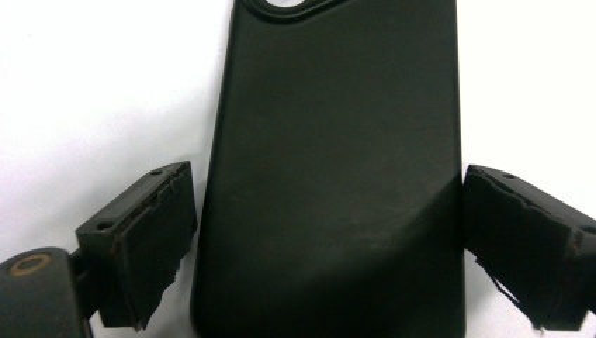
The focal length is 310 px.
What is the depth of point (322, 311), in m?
0.079
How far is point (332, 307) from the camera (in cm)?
8.0
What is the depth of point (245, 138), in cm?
8.8
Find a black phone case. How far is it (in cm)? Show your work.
Position in the image: (329, 261)
Edges: (210, 169), (460, 169)
Size in pixels = 460 - 210 = 250 px
True size: about 7.0 cm
Depth = focal length * true size / size in pixels = 310 * 7.0 / 250 = 8.7 cm
